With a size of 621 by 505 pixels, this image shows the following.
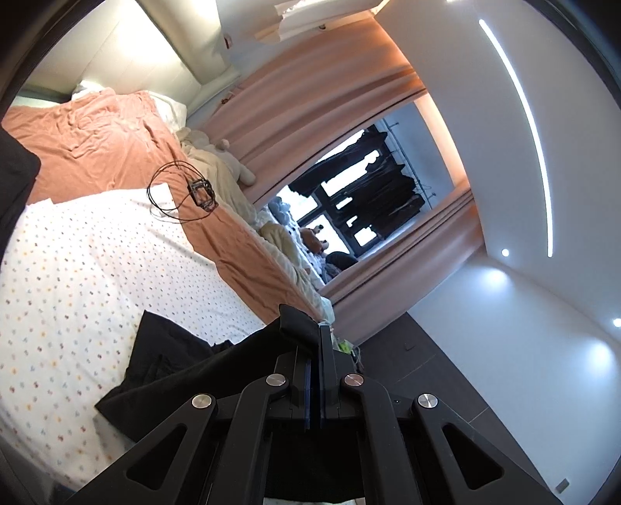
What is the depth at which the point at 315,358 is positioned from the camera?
0.100 metres

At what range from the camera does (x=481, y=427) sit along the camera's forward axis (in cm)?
110.4

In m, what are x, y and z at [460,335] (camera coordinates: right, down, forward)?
(1.353, 0.598, 1.813)

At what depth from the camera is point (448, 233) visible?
203.5 centimetres

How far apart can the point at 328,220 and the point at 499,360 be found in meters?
2.363

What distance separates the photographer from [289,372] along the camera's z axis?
3.52 inches

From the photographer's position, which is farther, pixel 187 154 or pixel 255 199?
pixel 255 199

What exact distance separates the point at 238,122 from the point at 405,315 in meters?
2.377

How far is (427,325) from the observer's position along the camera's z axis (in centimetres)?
212.6

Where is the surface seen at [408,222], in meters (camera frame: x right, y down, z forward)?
(1.010, -0.497, 2.321)

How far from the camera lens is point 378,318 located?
224.6 centimetres

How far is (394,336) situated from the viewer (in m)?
2.259

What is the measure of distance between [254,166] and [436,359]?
218.2cm

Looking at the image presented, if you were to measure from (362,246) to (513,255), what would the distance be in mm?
1862

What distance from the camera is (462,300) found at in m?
2.077

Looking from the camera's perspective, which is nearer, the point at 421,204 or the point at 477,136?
the point at 477,136

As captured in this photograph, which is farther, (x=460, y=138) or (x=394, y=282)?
(x=394, y=282)
